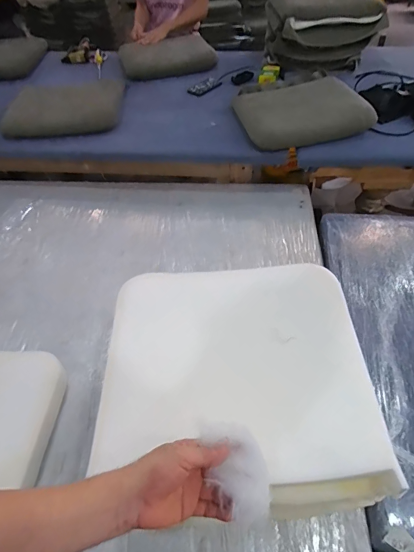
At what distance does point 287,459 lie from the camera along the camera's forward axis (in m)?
0.54

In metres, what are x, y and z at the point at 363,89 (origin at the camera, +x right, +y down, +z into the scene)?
(0.607, -0.724, 1.360)

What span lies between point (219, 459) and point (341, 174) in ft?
3.63

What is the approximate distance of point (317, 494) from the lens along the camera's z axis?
0.53 meters

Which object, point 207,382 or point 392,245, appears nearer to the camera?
point 207,382

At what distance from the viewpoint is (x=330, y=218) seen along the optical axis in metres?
1.16

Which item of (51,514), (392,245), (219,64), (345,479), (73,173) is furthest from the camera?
(219,64)

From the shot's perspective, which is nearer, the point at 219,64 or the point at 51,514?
the point at 51,514

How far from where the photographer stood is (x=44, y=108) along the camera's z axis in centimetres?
129.4

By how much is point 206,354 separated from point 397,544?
472 millimetres

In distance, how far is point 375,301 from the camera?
0.94 meters

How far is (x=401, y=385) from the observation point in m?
0.79

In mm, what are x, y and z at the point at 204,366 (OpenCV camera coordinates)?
(-4, 167, 649)

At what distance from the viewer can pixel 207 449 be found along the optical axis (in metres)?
0.45

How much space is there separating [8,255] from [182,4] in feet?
5.35

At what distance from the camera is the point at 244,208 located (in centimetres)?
122.2

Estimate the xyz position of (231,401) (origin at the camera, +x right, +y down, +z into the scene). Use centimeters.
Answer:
(4.2, 21.9, 61.0)

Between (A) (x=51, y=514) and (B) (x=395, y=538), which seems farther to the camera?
(B) (x=395, y=538)

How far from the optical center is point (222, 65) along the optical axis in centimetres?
162.4

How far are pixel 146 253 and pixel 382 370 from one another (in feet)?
2.40

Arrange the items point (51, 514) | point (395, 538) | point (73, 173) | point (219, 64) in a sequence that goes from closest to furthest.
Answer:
point (51, 514), point (395, 538), point (73, 173), point (219, 64)

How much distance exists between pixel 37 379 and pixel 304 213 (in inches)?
36.47

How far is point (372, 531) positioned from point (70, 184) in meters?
1.41
